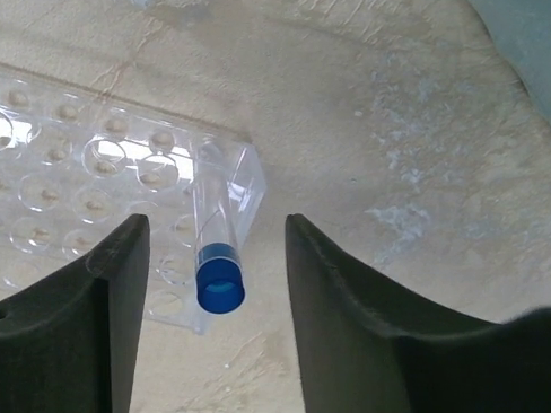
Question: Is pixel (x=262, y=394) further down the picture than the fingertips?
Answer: yes

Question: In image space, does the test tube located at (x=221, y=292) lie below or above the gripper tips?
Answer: below

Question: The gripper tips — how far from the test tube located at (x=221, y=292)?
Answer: 27 millimetres

